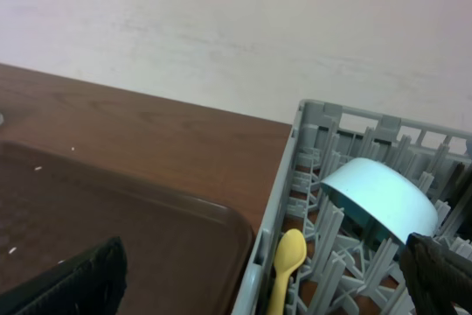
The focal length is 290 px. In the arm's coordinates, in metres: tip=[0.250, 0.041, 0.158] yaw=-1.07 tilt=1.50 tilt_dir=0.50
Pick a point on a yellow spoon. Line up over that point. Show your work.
Yellow spoon: at (291, 248)
Where the gripper would land: below the picture
Gap right in the picture ≈ 0.047 m
Gap up in the picture ≈ 0.138 m
Picture right, in the arm's axes = (cos(yaw), sin(yaw)) = (cos(-1.07), sin(-1.07)) = (0.480, -0.877)
Picture up, in the arm's axes = (-sin(yaw), cos(yaw)) = (0.877, 0.480)
Move = gap right · picture right + gap up · picture up = 0.047 · (0.480, -0.877) + 0.138 · (0.877, 0.480) = (0.144, 0.025) m
New position = tip + move = (0.250, 0.041) + (0.144, 0.025) = (0.394, 0.066) m
Distance to move = √(0.144² + 0.025²) = 0.146 m
Lined up before the move (within 0.02 m)? 0.146 ≥ 0.02, so no
